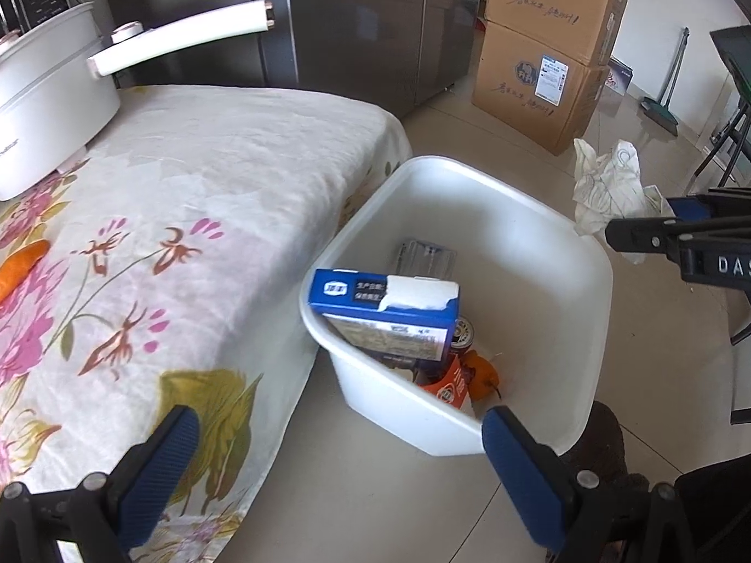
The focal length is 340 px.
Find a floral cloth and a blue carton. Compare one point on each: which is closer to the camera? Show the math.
Floral cloth: at (179, 200), depth ≈ 20.8 cm
Blue carton: at (388, 315), depth ≈ 18.8 cm
Depths: 18.8 < 20.8
Closer: blue carton
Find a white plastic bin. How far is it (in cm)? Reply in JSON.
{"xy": [563, 233], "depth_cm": 26.3}
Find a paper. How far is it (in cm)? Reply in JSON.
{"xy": [609, 183], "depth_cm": 13.6}
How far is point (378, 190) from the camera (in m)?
0.269
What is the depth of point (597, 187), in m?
0.145
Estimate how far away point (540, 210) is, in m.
0.264
